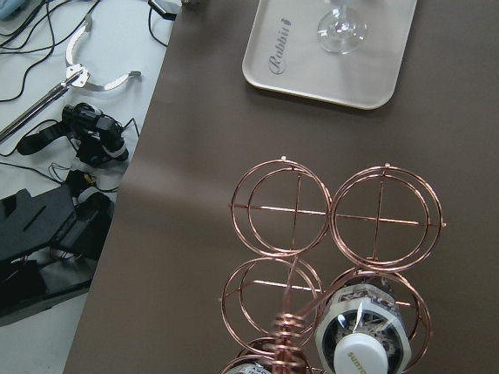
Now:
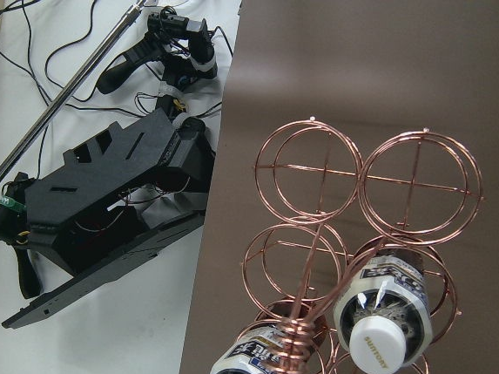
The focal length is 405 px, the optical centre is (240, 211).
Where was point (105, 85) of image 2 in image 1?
[26, 147]
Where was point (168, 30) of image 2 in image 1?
[79, 123]
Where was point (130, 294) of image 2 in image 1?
[20, 340]
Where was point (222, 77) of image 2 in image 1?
[130, 160]
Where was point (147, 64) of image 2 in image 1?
[67, 136]
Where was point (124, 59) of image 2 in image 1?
[47, 126]
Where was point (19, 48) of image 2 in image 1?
out of view
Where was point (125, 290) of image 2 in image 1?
[17, 336]
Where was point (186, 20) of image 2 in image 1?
[97, 118]
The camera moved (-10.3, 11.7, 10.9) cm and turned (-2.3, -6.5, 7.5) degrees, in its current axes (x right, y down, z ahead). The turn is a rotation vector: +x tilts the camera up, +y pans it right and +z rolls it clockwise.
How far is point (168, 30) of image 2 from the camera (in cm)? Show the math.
In image 1: (79, 123)
Lens distortion: small
With the camera's turn undone = (79, 123) rotated by (2.3, 6.5, -7.5) degrees = (118, 128)
Shift in y = 128 − 30 = 98 px
Pixels from centre = 128 − 211 = -83 px
Depth = (focal length × move down − pixels from centre × move ahead) ÷ shift = (405 × 11.7 − (-83) × 10.9) ÷ 98 = (4738.5 − (-904.7)) ÷ 98 = 5643.2 ÷ 98 = 57.6 cm
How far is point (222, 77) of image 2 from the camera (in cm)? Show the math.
In image 1: (130, 160)
Lens distortion: small
With the camera's turn undone = (130, 160) rotated by (2.3, 6.5, -7.5) degrees = (171, 156)
Shift in y = 156 − 77 = 79 px
Pixels from centre = 156 − 211 = -55 px
Depth = (focal length × move down − pixels from centre × move ahead) ÷ shift = (405 × 11.7 − (-55) × 10.9) ÷ 79 = (4738.5 − (-599.5)) ÷ 79 = 5338 ÷ 79 = 67.6 cm
